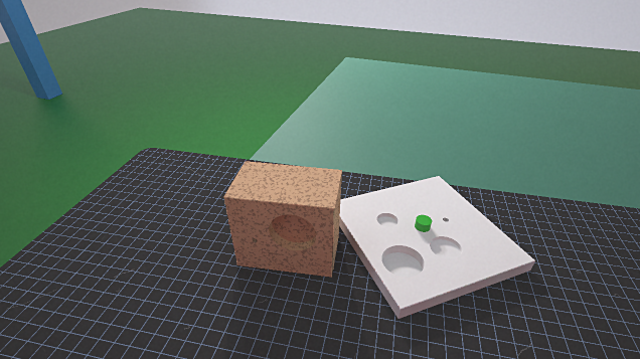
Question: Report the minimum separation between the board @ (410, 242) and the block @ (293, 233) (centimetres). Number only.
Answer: 0.6

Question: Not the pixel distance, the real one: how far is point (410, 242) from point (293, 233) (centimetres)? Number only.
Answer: 10.6

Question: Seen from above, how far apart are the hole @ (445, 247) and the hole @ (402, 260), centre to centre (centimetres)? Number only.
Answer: 4.3

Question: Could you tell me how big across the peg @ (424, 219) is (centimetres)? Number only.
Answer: 1.4

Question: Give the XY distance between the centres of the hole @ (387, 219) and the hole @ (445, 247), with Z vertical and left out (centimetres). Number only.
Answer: 5.8

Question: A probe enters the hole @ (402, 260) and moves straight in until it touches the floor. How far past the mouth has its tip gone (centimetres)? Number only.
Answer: 0.9

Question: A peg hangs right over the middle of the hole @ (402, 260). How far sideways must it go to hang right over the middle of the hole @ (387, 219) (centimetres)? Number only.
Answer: 5.2

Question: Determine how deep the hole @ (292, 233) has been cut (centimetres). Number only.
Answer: 0.9

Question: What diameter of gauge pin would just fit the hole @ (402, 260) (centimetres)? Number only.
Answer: 3.5

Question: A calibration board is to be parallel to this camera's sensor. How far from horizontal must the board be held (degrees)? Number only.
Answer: 55

